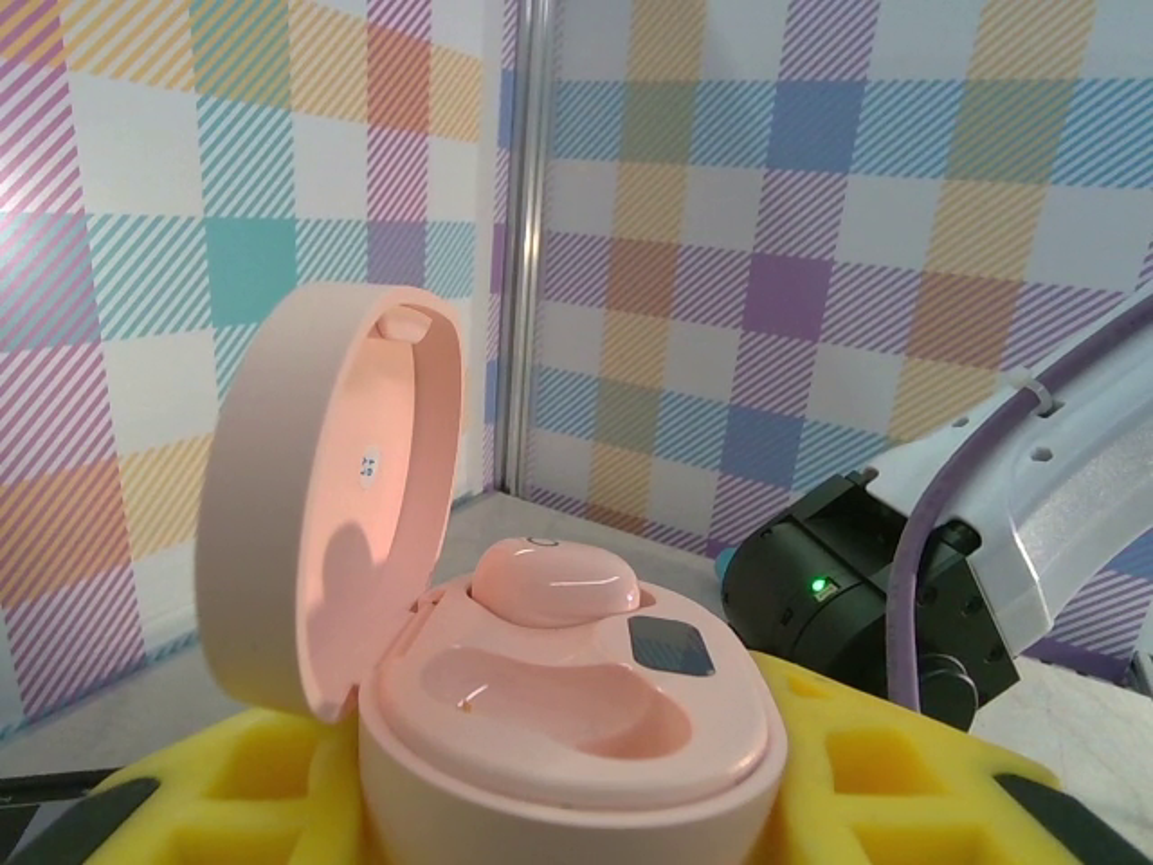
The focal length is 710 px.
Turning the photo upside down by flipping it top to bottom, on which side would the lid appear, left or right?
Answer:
left
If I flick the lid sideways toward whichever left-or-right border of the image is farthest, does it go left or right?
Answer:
right
